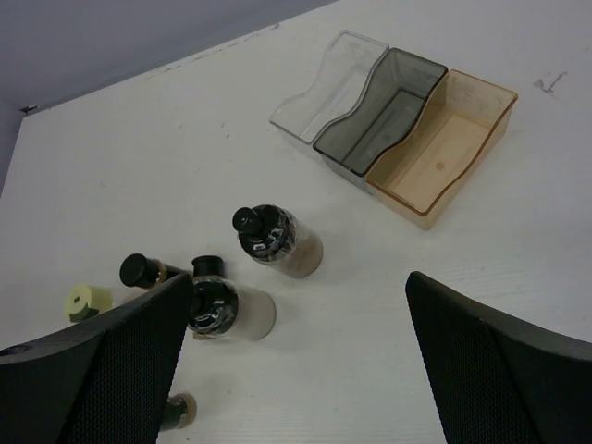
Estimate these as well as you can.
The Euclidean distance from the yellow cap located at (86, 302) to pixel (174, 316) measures 375 mm.
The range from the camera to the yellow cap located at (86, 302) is 431 mm.
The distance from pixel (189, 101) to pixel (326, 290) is 420 mm.
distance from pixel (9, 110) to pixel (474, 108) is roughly 994 mm
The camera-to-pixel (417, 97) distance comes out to 477 mm.
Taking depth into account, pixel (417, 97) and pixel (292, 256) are 273 mm apart.
